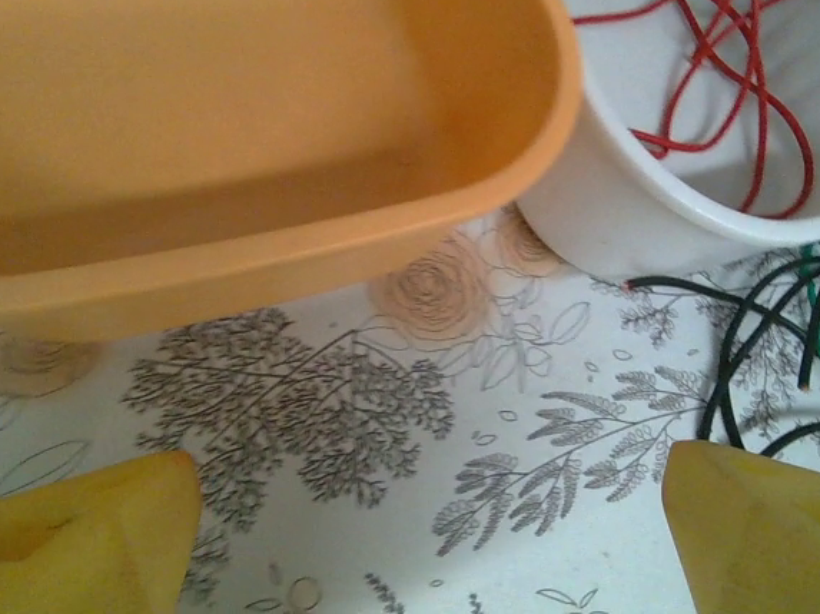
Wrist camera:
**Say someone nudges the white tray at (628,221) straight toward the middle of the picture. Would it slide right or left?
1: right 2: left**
2: left

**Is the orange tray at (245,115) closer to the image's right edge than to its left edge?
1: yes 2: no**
2: no

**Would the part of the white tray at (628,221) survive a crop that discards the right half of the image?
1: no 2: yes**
1: no

